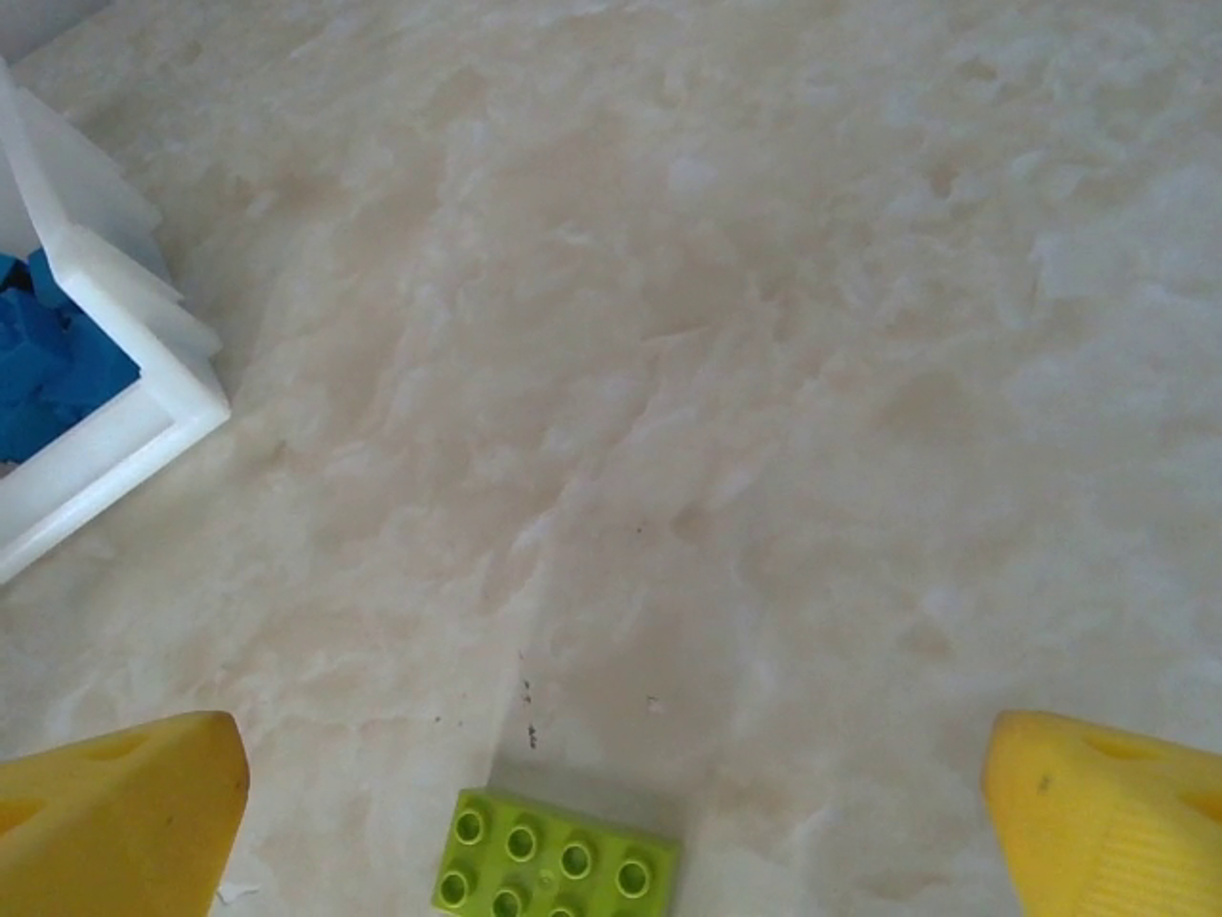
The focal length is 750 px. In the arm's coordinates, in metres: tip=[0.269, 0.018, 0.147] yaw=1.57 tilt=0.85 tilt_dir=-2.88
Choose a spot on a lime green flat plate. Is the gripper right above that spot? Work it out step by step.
Lime green flat plate: pixel (556, 864)
Where the gripper would land: (748, 751)
Error right in the picture ≈ -0.051 m
Error up in the picture ≈ -0.028 m
Picture right, in the arm's axes = (cos(yaw), sin(yaw)) = (cos(1.57), sin(1.57)) = (0.001, 1.000)
Picture up, in the arm's axes = (-sin(yaw), cos(yaw)) = (-1.000, 0.001)
Move = error right × picture right + error up × picture up = -0.051 × (0.001, 1.000) + (-0.028) × (-1.000, 0.001) = (0.028, -0.051) m
Goal = tip + move = (0.269, 0.018) + (0.028, -0.051) = (0.297, -0.033) m
Distance to move = √(0.028² + (-0.051)²) = 0.058 m
Lined up (within 0.02 m)? 0.058 ≥ 0.02, so no
